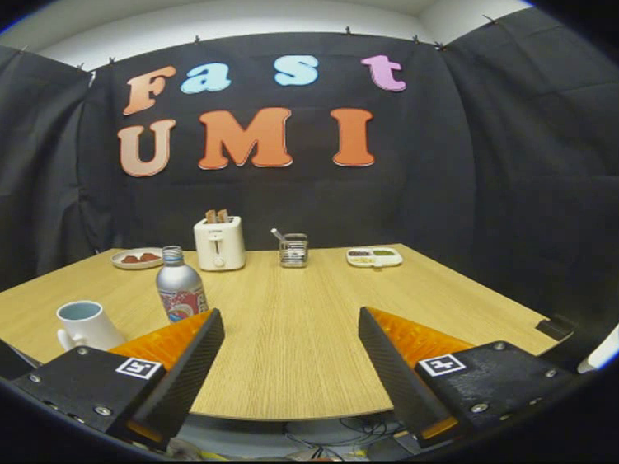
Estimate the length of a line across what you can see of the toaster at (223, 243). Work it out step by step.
Real span: about 14.0 cm
Opposite edges: (195, 247), (243, 241)
Span in the image = sqrt((243 - 195)^2 + (247 - 241)^2) = 48 px
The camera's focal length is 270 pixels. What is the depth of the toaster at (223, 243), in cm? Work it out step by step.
Depth = focal length * real span / span in the image = 270 * 14.0 / 48 = 78.8 cm
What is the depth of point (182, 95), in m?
0.947
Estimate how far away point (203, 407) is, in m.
0.232
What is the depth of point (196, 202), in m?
1.010
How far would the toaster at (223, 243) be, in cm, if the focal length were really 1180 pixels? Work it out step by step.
Depth = focal length * real span / span in the image = 1180 * 14.0 / 48 = 344.2 cm
